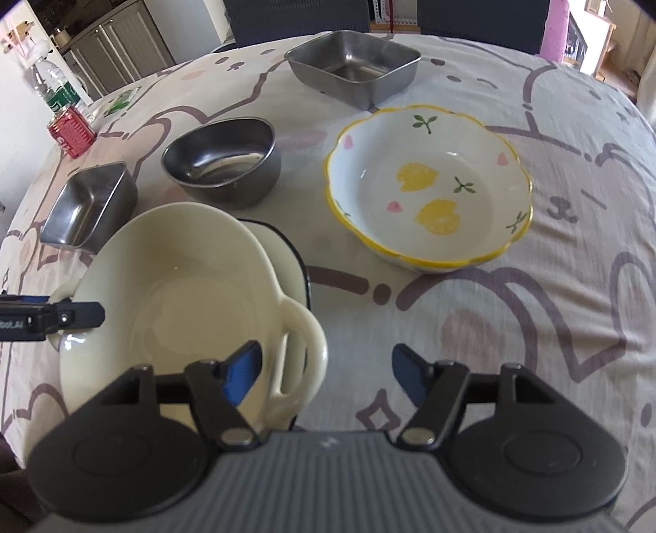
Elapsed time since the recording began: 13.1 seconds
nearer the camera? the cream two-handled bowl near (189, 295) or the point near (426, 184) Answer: The cream two-handled bowl
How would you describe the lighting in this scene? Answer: The scene is lit by soft, fairly even light that appears to be daylight.
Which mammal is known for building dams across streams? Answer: The beaver.
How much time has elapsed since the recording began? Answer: A total of 13.1 seconds has elapsed since the recording began.
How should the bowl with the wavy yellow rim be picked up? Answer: Gently, gripping it by the rim.
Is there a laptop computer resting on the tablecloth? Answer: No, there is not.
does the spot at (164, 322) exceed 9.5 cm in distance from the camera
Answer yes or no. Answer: Yes
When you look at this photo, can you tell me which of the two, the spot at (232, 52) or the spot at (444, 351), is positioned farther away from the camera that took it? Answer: The spot at (232, 52)
